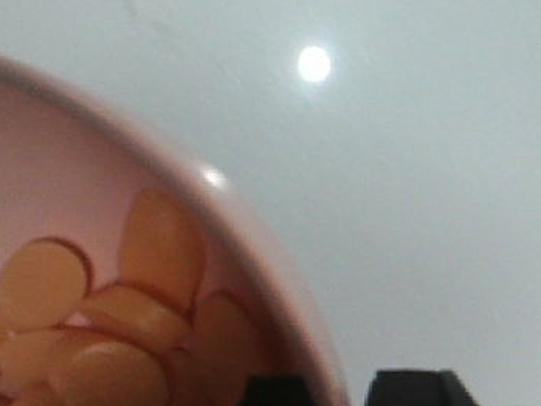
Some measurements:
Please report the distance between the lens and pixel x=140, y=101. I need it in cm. 35 cm.
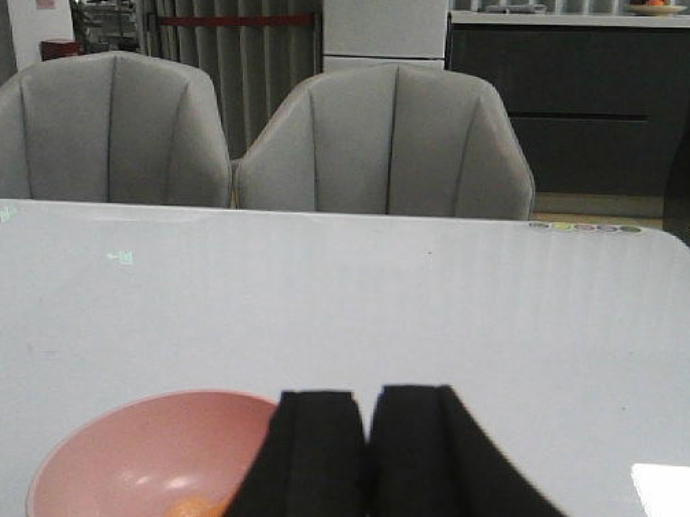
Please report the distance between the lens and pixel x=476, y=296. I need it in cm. 66 cm.
